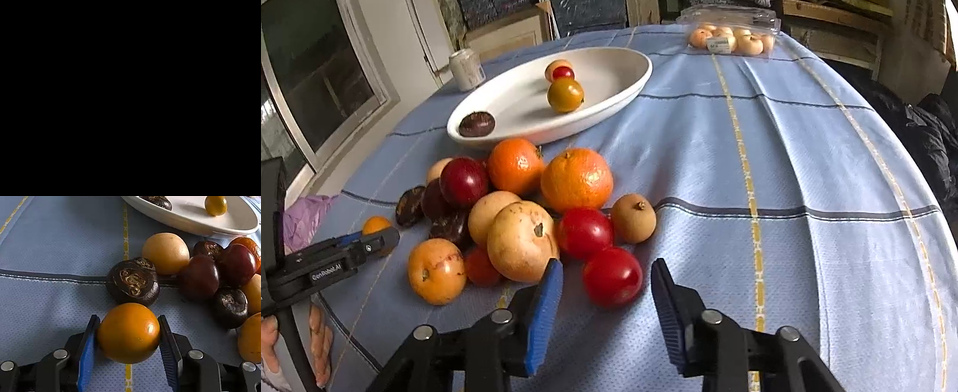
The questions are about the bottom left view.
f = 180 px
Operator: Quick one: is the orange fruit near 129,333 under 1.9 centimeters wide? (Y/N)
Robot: N
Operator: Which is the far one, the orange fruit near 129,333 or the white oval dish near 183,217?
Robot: the white oval dish
